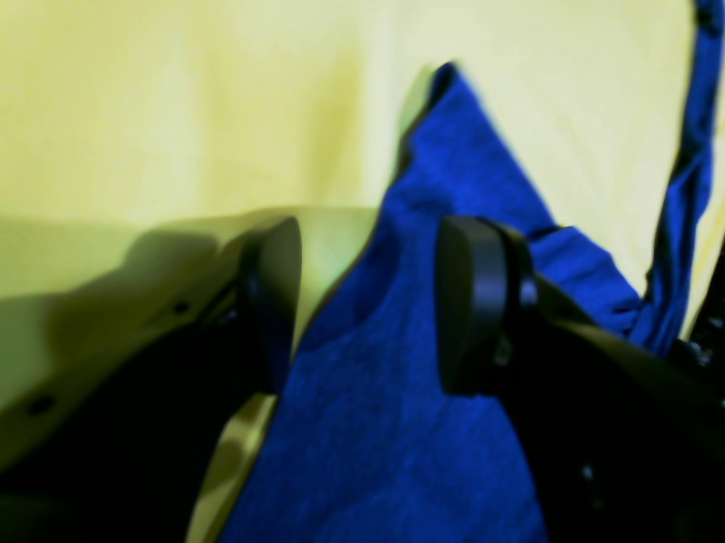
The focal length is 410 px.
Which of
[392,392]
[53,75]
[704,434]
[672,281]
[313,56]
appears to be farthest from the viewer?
[672,281]

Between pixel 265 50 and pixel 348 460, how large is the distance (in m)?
0.14

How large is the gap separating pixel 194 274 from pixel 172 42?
2.19 inches

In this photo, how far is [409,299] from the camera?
6.24 inches

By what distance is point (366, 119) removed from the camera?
5.32 inches

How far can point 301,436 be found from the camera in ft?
0.46

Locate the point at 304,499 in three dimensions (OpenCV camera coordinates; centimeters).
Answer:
(-2.0, 8.1, 14.5)

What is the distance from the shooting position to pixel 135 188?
0.10m

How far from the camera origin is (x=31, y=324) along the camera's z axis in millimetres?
91

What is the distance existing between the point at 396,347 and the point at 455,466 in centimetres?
8.1

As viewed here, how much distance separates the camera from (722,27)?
1.166 feet

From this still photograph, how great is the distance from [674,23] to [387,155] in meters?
0.30

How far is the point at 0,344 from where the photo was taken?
0.291 feet

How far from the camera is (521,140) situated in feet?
0.63

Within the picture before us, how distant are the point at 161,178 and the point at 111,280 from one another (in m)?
0.03

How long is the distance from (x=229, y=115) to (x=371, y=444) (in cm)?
12.6

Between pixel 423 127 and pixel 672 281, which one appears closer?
pixel 423 127

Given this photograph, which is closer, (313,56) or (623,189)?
(313,56)

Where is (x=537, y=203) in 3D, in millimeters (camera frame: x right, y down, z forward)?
(90, -35, 206)

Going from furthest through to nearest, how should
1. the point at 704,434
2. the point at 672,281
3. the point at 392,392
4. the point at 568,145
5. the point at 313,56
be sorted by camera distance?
the point at 672,281, the point at 568,145, the point at 392,392, the point at 313,56, the point at 704,434

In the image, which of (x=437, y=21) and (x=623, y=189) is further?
(x=623, y=189)

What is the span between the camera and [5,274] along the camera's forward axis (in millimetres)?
87

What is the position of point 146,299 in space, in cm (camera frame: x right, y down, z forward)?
(-5.3, 0.7, 10.5)
